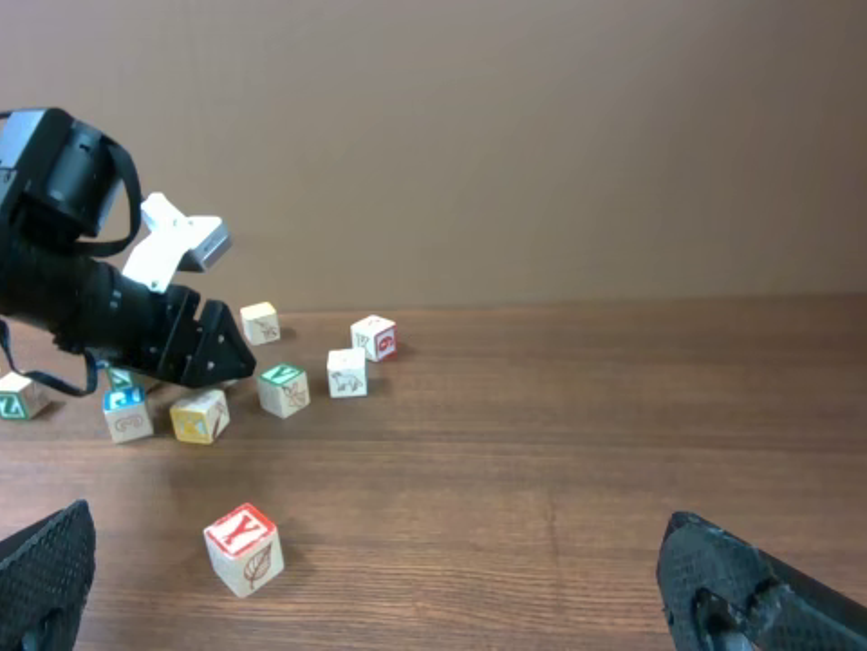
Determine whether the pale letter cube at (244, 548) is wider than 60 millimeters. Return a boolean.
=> false
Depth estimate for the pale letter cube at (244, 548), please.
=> approx. 305 millimeters
